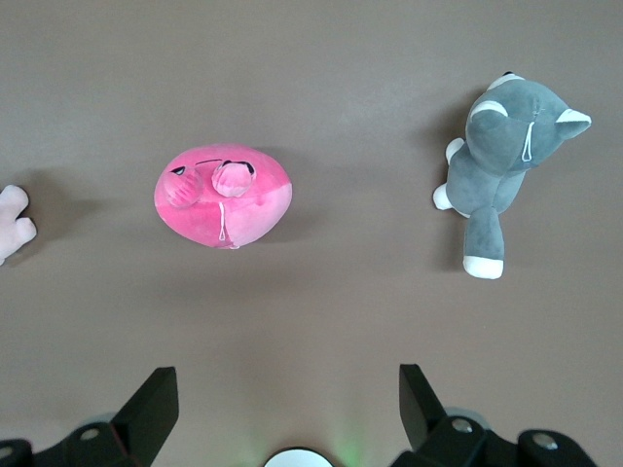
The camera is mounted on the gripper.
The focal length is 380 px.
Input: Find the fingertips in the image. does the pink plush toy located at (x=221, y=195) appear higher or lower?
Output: higher
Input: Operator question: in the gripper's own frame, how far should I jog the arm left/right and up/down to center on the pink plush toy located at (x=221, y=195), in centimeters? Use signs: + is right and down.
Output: -10.0, -7.4
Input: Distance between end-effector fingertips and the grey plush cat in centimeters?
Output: 41.9
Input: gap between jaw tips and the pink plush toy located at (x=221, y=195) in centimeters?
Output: 33.5
